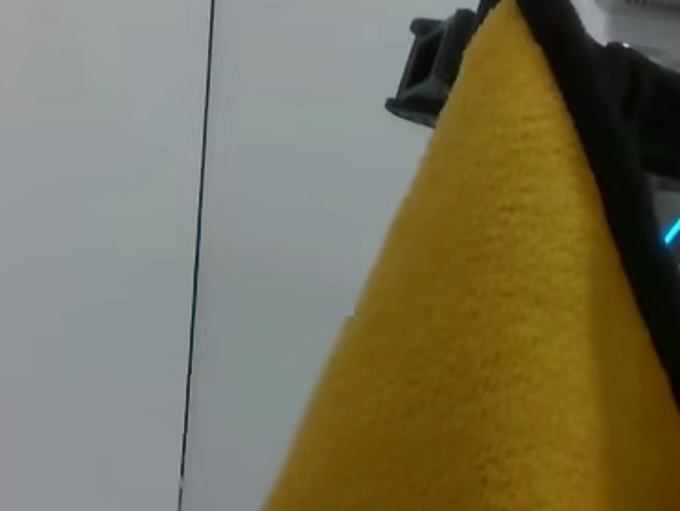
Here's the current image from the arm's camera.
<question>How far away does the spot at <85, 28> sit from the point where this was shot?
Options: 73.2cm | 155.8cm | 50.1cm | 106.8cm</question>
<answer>73.2cm</answer>
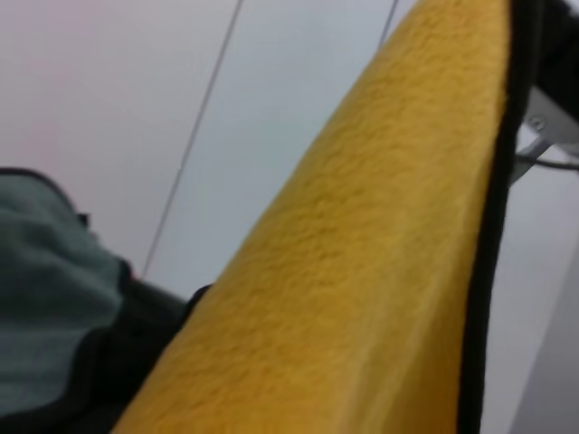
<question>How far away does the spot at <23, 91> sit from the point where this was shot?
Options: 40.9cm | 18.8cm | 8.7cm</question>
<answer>40.9cm</answer>
